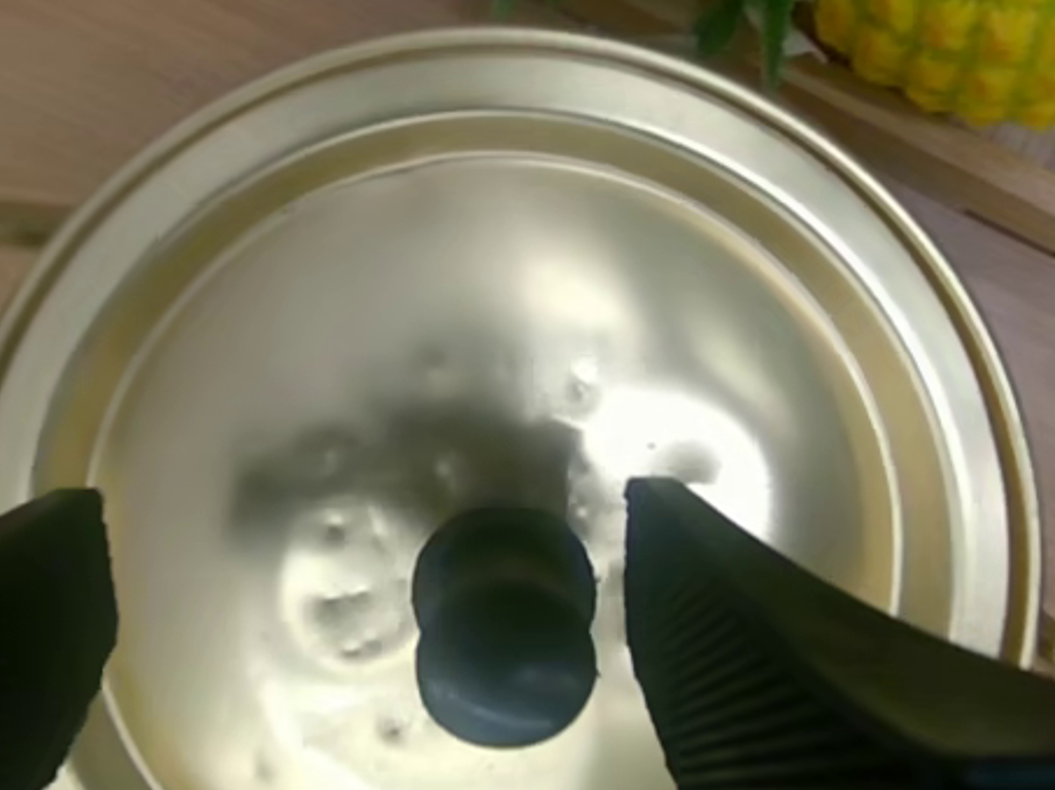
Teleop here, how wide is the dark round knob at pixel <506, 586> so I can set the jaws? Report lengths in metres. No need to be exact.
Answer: About 0.02 metres.
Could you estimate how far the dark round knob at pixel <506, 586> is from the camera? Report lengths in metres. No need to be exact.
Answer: About 0.12 metres.
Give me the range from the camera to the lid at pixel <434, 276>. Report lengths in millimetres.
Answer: About 142 millimetres.
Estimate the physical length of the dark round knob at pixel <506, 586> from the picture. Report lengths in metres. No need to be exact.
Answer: About 0.03 metres.
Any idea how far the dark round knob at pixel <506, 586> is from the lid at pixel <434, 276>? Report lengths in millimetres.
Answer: About 49 millimetres.
